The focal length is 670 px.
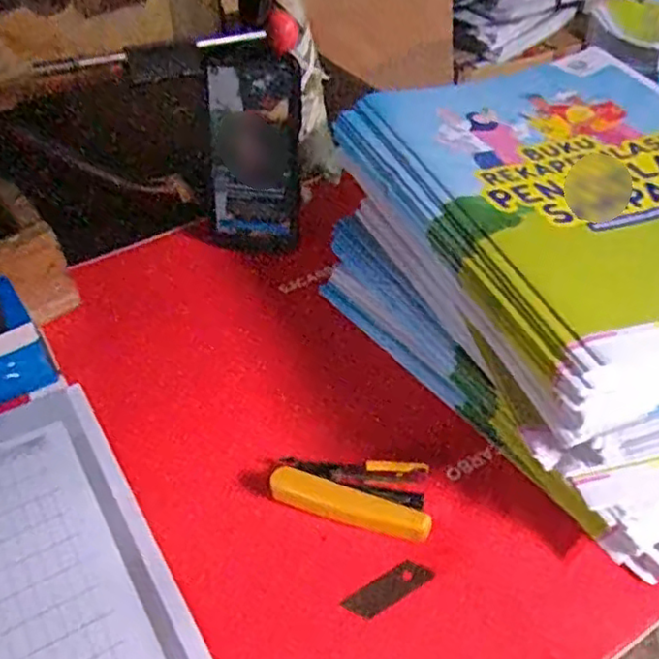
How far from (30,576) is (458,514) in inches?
10.08

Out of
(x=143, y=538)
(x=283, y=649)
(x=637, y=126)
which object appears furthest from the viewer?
(x=637, y=126)

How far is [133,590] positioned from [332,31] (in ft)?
4.044

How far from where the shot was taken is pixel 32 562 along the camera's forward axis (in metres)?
0.398

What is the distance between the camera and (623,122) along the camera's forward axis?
519mm

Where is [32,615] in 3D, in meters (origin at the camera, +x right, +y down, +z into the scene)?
(-0.166, 0.160, 0.377)

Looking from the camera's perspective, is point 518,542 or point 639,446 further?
point 518,542

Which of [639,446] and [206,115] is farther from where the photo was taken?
[206,115]

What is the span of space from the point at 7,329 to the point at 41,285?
0.260 ft

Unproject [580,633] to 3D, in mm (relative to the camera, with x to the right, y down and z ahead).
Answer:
(140, 169, 374)

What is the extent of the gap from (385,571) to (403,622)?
29 millimetres

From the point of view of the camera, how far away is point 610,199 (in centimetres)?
44.9

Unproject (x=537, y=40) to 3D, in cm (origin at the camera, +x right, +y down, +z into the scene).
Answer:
(52.1, -72.4, 168.7)

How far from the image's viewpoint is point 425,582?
39.2cm

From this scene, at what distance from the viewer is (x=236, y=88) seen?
20.99 inches

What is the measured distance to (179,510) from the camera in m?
0.435

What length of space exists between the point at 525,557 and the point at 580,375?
0.128 meters

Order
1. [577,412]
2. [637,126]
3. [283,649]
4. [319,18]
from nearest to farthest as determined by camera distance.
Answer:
[577,412]
[283,649]
[637,126]
[319,18]

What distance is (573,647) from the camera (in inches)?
14.59

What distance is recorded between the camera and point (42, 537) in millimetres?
410

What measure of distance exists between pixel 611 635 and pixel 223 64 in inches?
18.15

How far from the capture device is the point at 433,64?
1581 millimetres

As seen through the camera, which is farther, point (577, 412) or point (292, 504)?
point (292, 504)
